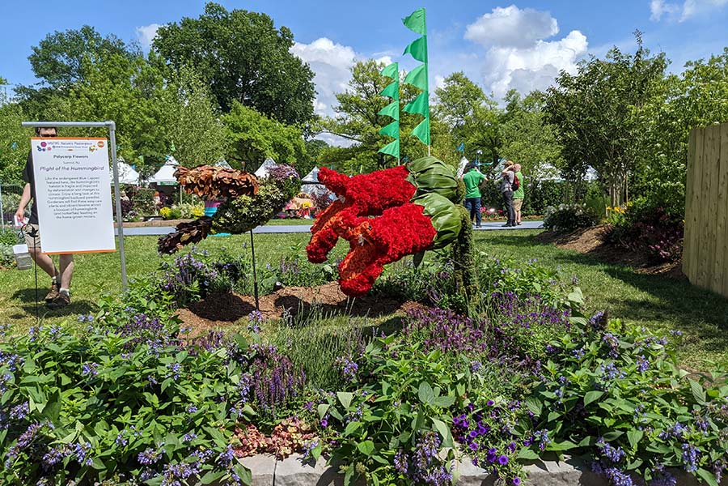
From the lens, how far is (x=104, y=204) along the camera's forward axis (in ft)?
16.6

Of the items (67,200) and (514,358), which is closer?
(514,358)

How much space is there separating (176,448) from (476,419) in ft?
5.13

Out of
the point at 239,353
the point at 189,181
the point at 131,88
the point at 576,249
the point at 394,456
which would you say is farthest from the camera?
the point at 131,88

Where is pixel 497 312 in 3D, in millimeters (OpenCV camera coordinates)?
(1132, 585, 3961)

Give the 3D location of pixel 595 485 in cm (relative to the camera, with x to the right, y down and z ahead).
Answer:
(113, 118, 228)

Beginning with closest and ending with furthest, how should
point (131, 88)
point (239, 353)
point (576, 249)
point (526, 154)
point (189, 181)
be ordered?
point (239, 353) → point (189, 181) → point (576, 249) → point (526, 154) → point (131, 88)

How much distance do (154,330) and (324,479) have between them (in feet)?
5.49

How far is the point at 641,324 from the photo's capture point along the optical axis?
16.1 ft

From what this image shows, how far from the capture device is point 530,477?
229 cm

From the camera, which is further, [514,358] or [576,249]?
[576,249]

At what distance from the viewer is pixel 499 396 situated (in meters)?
2.63

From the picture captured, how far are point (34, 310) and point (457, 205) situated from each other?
5411mm

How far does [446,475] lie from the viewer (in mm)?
2195

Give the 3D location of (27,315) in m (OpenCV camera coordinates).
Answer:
(-4.04, 0.87, 5.63)

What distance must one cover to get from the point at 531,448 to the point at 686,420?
76 cm

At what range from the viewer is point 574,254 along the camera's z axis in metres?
9.84

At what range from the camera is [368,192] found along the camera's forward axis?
344cm

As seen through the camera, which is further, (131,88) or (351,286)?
(131,88)

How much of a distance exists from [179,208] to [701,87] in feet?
64.4

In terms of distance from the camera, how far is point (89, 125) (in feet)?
15.9

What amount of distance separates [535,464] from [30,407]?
250 cm

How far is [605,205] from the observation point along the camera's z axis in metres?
12.4
